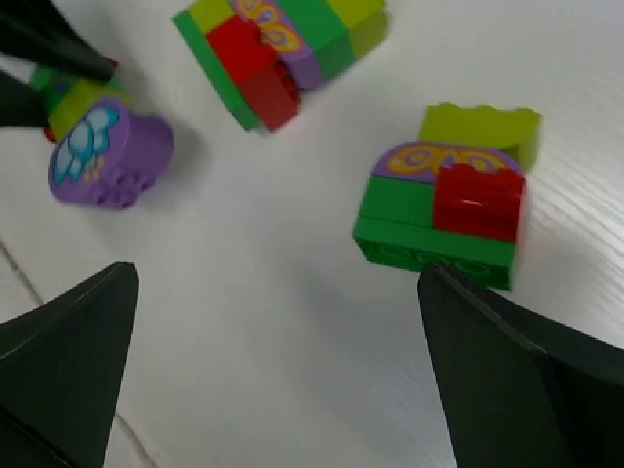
[request] If you removed whichever of the yellow-green brick at <361, 7> or the lime-green brick at <195, 39> is further right in the image, which would remain?
[reply] the lime-green brick
[request] If the robot shifts sideways to the camera's right, does it go away from or toward the lime-green brick at <195, 39>?
[reply] away from
